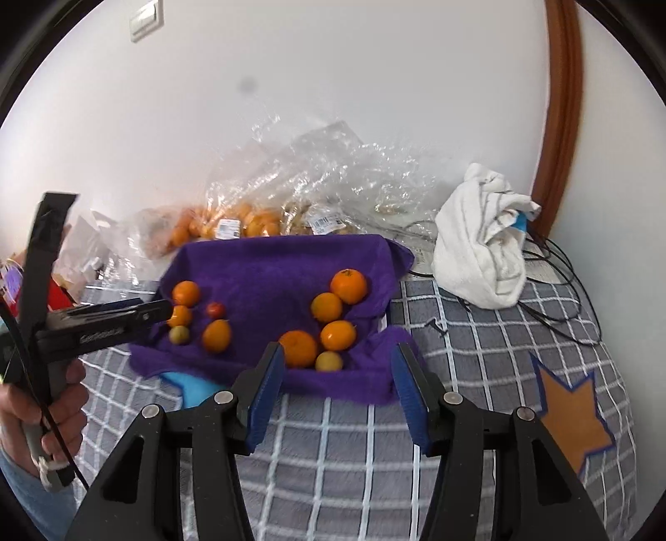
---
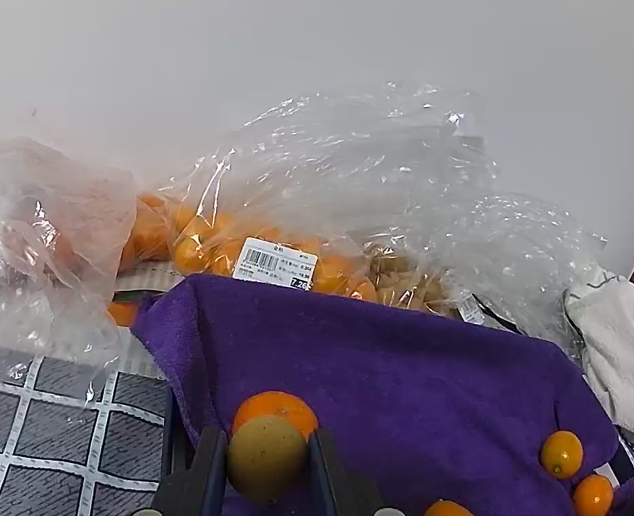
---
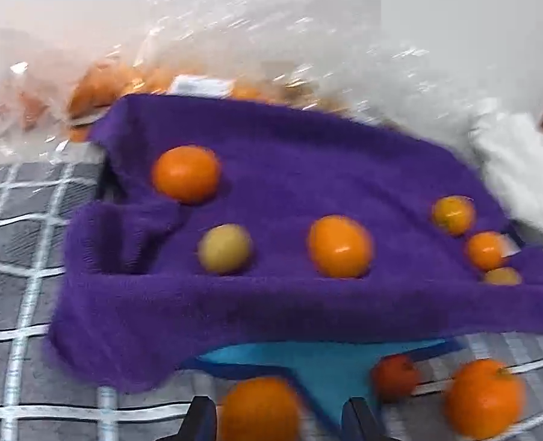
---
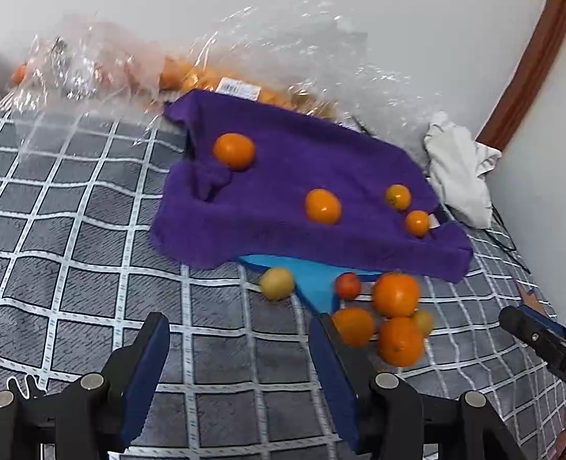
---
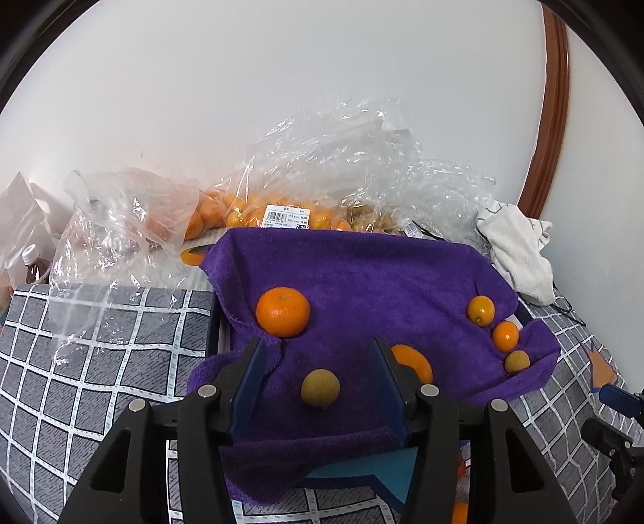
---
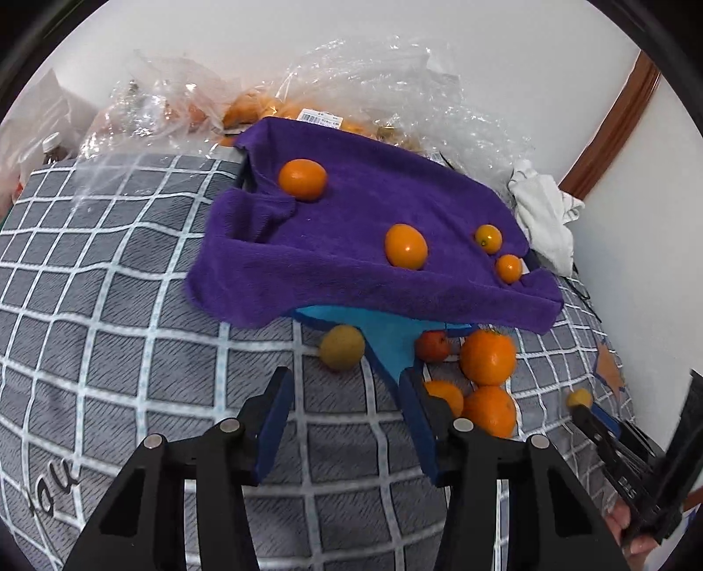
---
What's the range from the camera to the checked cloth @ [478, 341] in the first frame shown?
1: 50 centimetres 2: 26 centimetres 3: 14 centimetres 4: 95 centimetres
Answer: 2
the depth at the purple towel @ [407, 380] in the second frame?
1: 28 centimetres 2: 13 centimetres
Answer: 1
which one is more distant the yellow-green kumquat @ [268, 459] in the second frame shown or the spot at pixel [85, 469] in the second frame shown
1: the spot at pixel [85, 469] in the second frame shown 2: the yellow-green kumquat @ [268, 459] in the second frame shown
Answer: 1
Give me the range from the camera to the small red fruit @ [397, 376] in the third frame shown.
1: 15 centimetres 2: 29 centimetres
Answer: 1
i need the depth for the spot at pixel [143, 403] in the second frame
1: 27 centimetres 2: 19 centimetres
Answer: 2
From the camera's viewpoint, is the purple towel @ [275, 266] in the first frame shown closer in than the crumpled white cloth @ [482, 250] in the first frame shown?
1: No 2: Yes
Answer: 1
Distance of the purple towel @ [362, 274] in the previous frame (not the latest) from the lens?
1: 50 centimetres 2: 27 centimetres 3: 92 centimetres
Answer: 2
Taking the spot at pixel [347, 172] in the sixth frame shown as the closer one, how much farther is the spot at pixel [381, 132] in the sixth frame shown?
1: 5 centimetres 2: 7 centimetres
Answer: 2
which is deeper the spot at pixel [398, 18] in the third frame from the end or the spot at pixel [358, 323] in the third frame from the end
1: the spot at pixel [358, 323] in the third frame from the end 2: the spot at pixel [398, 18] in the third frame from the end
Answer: 2
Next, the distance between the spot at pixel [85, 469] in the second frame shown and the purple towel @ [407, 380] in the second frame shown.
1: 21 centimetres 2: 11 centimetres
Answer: 1
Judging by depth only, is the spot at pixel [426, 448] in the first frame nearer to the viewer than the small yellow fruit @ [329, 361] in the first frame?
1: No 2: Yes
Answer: 2
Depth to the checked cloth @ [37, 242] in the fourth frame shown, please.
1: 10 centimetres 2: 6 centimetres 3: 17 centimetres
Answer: 3
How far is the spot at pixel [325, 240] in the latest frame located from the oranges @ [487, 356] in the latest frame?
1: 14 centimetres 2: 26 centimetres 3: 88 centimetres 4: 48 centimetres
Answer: 1
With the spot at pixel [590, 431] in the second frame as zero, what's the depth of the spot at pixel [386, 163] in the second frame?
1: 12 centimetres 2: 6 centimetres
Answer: 1
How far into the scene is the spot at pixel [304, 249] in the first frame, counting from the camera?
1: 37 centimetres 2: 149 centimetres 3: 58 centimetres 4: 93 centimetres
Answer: 1
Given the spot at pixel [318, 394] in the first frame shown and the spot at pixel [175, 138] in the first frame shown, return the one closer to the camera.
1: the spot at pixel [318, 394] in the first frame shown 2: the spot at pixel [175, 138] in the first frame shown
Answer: 1
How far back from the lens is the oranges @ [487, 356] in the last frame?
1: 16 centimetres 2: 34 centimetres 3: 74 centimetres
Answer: 1
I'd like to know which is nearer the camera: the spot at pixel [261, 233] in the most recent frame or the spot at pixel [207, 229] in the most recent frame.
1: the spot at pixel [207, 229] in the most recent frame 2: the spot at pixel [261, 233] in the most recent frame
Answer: 1
